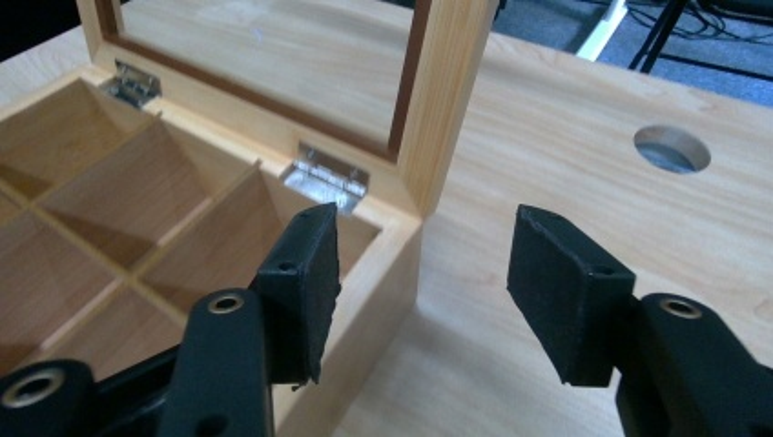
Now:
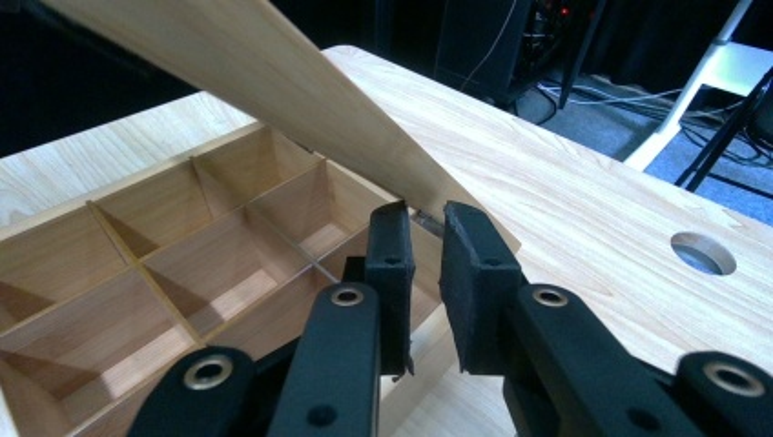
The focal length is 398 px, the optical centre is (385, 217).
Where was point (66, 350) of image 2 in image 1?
out of view
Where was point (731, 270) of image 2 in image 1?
[705, 163]
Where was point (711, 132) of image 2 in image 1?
[658, 9]
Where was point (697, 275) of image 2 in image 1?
[668, 178]
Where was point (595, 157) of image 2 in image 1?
[537, 52]
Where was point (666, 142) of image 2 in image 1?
[614, 29]
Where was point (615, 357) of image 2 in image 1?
on the gripper
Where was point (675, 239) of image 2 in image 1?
[638, 137]
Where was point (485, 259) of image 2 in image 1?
on the gripper
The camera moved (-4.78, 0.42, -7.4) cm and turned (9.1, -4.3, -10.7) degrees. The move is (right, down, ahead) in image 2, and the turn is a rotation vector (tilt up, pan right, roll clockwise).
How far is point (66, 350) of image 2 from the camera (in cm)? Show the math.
Match in image 1: out of view, so can't triangulate
Depth ≈ 21.2 cm
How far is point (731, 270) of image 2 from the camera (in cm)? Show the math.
Match in image 1: (705, 163)
Lens distortion: small
Without the rotation = (705, 163) rotated by (-9.1, 4.3, 10.7) degrees = (757, 292)
Disparity in x = 757 - 731 = 26 px
Pixels from centre = 757 - 385 = 372 px
Depth = (focal length · move right - pixels from centre · move ahead) / disparity = (398 · (-4.78) - 372 · (-7.4)) / 26 = (-1902.44 - (-2752.8)) / 26 = 850.36 / 26 = 32.7 cm
